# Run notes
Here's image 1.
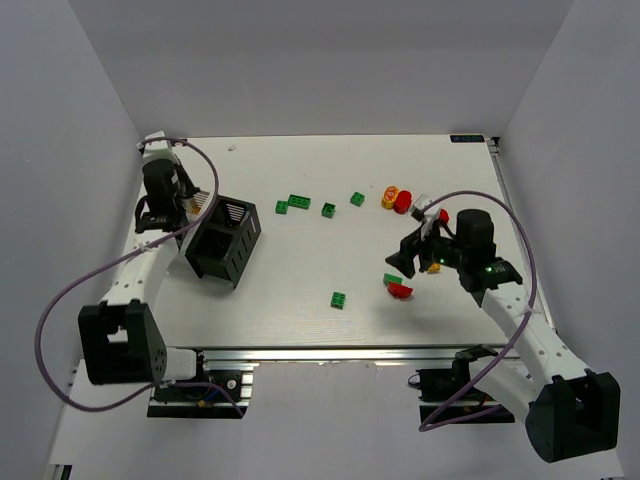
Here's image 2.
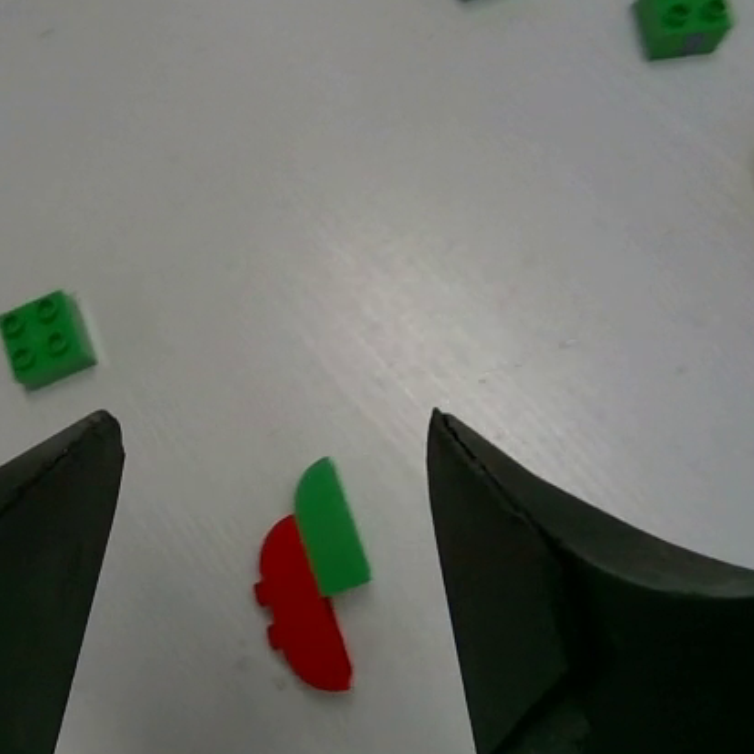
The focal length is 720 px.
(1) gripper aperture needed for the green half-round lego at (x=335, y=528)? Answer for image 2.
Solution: 0.8 in
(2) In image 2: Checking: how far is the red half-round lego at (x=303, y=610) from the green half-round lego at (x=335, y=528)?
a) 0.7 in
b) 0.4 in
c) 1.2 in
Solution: c)
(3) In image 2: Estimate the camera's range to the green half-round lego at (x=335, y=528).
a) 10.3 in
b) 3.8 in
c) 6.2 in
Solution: a)
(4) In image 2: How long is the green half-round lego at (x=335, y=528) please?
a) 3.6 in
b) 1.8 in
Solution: b)
